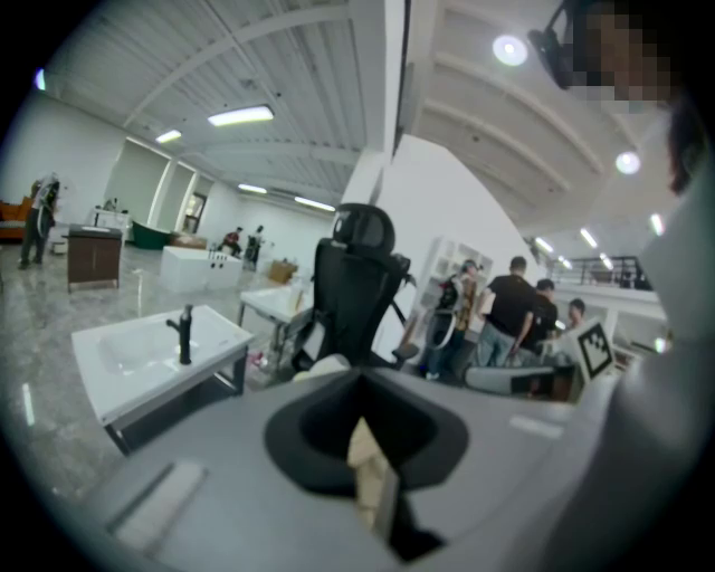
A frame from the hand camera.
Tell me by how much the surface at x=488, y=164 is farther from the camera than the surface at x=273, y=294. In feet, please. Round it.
9 feet

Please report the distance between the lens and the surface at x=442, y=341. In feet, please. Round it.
6 feet

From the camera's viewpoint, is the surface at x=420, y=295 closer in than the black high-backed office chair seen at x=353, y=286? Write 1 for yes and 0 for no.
0

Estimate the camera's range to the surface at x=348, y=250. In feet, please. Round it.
2 feet

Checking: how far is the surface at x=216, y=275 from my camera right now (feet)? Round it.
8 feet

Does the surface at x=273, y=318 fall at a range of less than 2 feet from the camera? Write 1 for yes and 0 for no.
0

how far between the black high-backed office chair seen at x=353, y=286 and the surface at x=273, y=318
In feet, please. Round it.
3 feet

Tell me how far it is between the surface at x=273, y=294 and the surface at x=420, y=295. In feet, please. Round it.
6 feet

